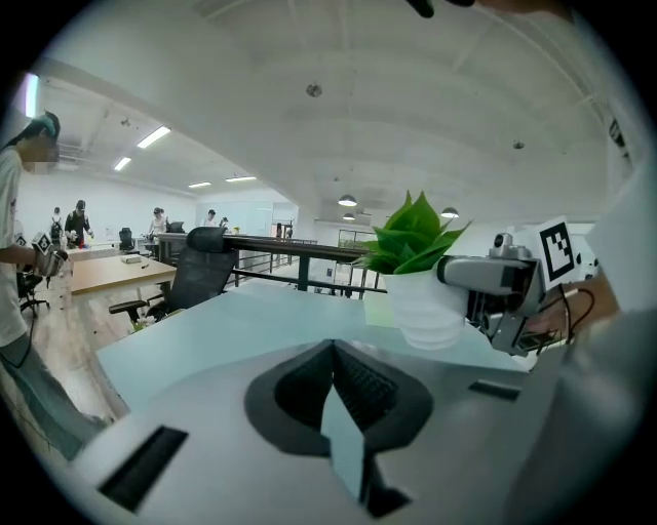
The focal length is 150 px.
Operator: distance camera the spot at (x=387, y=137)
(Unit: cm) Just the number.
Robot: 280.0
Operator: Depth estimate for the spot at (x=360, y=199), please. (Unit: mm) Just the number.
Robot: 6460
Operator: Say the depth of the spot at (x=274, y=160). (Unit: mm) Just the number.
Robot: 2818
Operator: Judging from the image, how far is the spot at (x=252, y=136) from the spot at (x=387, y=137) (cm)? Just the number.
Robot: 282.2
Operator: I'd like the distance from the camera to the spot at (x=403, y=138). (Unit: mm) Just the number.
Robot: 2697
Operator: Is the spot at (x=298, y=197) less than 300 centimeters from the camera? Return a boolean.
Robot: False
